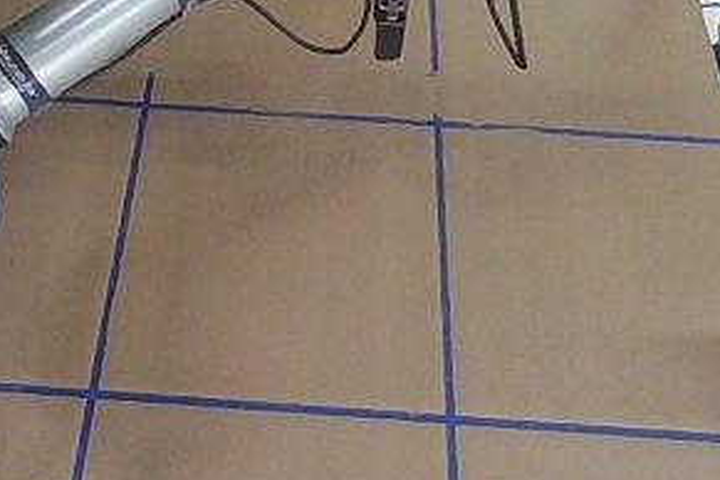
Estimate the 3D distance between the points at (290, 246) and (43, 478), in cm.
38.5
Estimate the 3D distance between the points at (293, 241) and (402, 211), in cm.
14.7
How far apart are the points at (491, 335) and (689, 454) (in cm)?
23.6
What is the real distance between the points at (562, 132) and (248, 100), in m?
0.43
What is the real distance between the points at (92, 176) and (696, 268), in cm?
76.0
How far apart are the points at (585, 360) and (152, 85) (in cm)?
65.7
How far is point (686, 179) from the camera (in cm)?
118.8
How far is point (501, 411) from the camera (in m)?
1.01
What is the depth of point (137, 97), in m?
1.26
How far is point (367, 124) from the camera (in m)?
1.23
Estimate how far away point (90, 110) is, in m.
1.25
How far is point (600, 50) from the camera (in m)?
1.31
